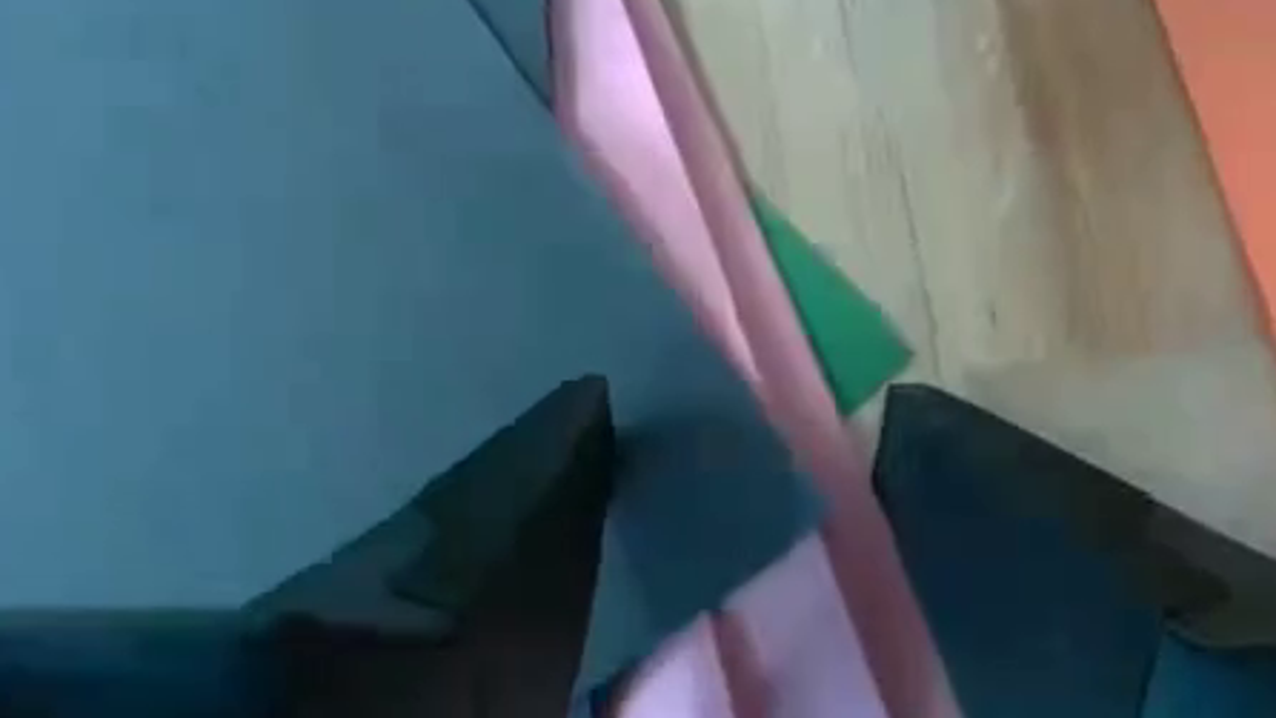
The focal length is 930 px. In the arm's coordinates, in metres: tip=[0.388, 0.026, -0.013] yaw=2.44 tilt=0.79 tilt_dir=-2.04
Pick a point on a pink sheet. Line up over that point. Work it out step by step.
Pink sheet: at (668, 201)
Where the gripper would land: (745, 425)
Offset right in the picture ≈ -0.008 m
Offset up in the picture ≈ 0.026 m
Picture right, in the arm's axes = (cos(yaw), sin(yaw)) = (cos(2.44), sin(2.44)) = (-0.764, 0.645)
Picture up, in the arm's axes = (-sin(yaw), cos(yaw)) = (-0.645, -0.764)
Move = offset right * picture right + offset up * picture up = -0.008 * (-0.764, 0.645) + 0.026 * (-0.645, -0.764) = (-0.011, -0.025) m
Target = tip + move = (0.388, 0.026) + (-0.011, -0.025) = (0.377, 0.001) m
Length of the move = sqrt((-0.011)^2 + (-0.025)^2) = 0.027 m
Lined up before the move (within 0.02 m)? 0.027 >= 0.02, so no
